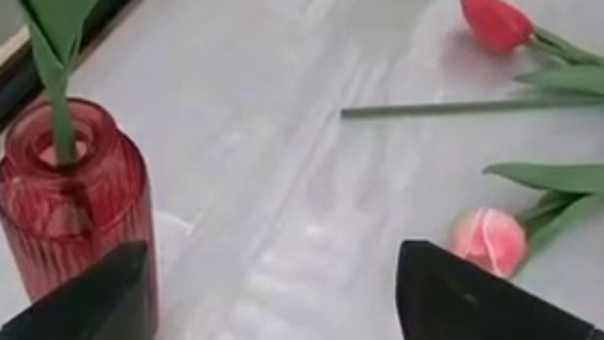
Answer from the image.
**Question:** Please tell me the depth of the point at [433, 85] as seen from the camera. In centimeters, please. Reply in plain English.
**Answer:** The distance between the camera and the point at [433, 85] comes out to 43.5 centimeters.

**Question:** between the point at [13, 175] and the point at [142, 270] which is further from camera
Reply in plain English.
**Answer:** When the point at [13, 175] and the point at [142, 270] are compared by camera distance, the farther is the point at [13, 175].

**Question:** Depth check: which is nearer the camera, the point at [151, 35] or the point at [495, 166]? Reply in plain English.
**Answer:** Comparing the point at [151, 35] and the point at [495, 166], the smaller distance from the camera belongs to the point at [495, 166].

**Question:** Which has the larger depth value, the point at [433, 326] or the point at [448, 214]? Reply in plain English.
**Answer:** In terms of distance to the camera, between the point at [433, 326] and the point at [448, 214] the larger belongs to the point at [448, 214].

